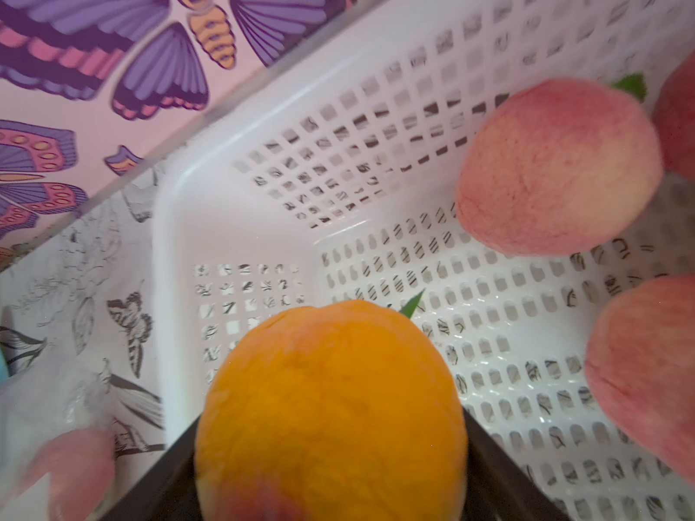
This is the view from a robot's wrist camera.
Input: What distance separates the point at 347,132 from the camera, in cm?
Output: 14.6 cm
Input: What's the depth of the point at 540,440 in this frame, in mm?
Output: 165 mm
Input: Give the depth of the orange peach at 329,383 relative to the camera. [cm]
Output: 6.6 cm
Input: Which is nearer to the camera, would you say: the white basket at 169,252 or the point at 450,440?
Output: The point at 450,440
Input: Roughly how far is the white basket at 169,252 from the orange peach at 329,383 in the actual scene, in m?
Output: 0.122 m
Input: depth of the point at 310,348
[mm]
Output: 70 mm
